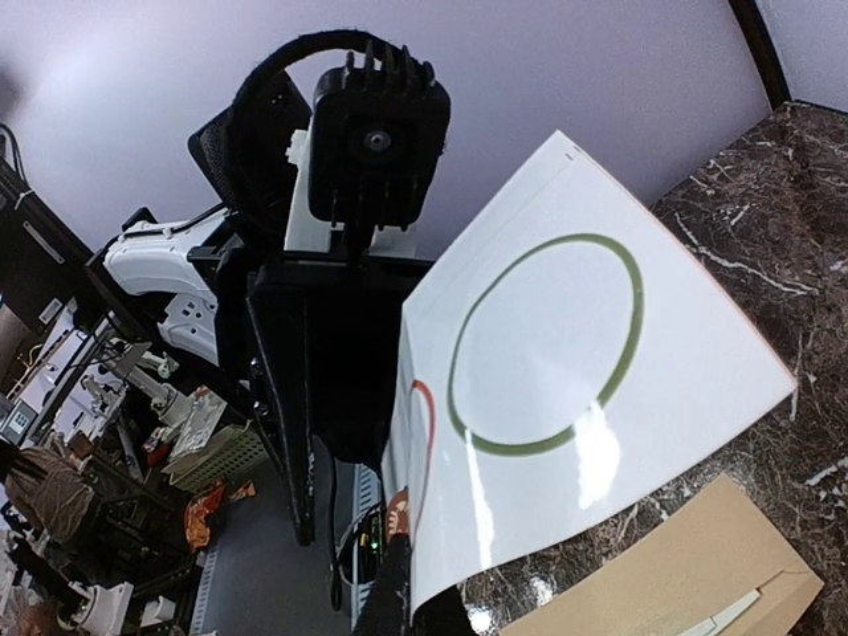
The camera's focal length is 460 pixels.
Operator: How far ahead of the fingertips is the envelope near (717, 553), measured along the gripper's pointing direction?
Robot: 83 mm.
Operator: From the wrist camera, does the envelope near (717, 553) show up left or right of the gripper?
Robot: Right.
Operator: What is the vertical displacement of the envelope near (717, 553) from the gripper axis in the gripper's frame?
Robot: Down: 161 mm.
